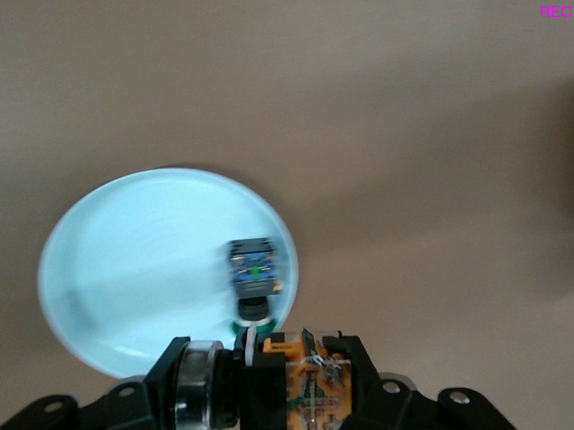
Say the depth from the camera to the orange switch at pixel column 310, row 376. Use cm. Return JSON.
{"estimate_cm": 12.3}
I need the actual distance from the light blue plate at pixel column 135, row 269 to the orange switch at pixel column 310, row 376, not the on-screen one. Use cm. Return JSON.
{"estimate_cm": 19.4}
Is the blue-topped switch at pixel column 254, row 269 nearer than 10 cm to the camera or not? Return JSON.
{"estimate": false}
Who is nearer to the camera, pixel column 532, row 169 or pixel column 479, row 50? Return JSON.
{"estimate": "pixel column 479, row 50"}
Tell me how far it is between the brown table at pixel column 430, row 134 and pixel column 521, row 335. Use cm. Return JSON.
{"estimate_cm": 28.8}
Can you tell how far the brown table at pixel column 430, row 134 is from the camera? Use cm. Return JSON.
{"estimate_cm": 29.8}
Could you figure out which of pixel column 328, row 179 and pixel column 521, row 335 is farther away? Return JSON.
{"estimate": "pixel column 521, row 335"}
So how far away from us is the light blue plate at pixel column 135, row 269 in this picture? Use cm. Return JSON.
{"estimate_cm": 26.9}
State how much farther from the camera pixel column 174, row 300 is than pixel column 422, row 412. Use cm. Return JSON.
{"estimate_cm": 18.0}
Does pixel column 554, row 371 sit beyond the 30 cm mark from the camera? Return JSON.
{"estimate": true}
